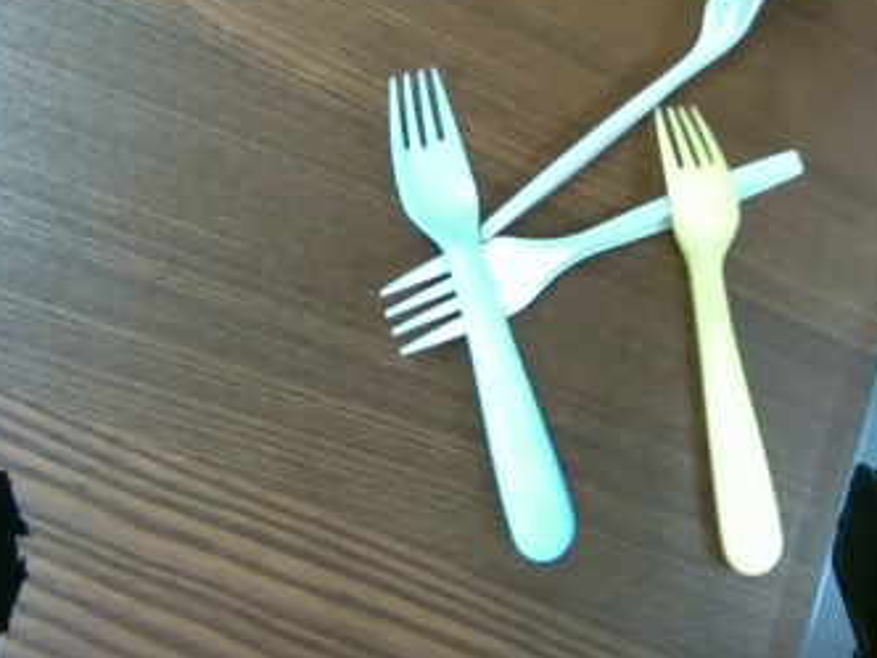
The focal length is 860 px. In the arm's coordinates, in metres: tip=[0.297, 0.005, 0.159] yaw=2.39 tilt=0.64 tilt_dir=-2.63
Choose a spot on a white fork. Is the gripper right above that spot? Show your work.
White fork: pixel (526, 260)
Where the gripper would land: (305, 399)
Error right in the picture ≈ 0.069 m
Error up in the picture ≈ 0.044 m
Picture right, in the arm's axes = (cos(yaw), sin(yaw)) = (cos(2.39), sin(2.39)) = (-0.731, 0.683)
Picture up, in the arm's axes = (-sin(yaw), cos(yaw)) = (-0.683, -0.731)
Move = error right · picture right + error up · picture up = 0.069 · (-0.731, 0.683) + 0.044 · (-0.683, -0.731) = (-0.080, 0.015) m
New position = tip + move = (0.297, 0.005) + (-0.080, 0.015) = (0.217, 0.020) m
Distance to move = √((-0.080)² + 0.015²) = 0.081 m
Lined up (within 0.02 m)? 0.081 ≥ 0.02, so no
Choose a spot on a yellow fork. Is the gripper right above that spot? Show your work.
Yellow fork: pixel (698, 170)
Where the gripper would land: (305, 399)
Error right in the picture ≈ 0.131 m
Error up in the picture ≈ 0.076 m
Picture right, in the arm's axes = (cos(yaw), sin(yaw)) = (cos(2.39), sin(2.39)) = (-0.731, 0.683)
Picture up, in the arm's axes = (-sin(yaw), cos(yaw)) = (-0.683, -0.731)
Move = error right · picture right + error up · picture up = 0.131 · (-0.731, 0.683) + 0.076 · (-0.683, -0.731) = (-0.148, 0.034) m
New position = tip + move = (0.297, 0.005) + (-0.148, 0.034) = (0.149, 0.039) m
Distance to move = √((-0.148)² + 0.034²) = 0.152 m
Lined up (within 0.02 m)? 0.152 ≥ 0.02, so no
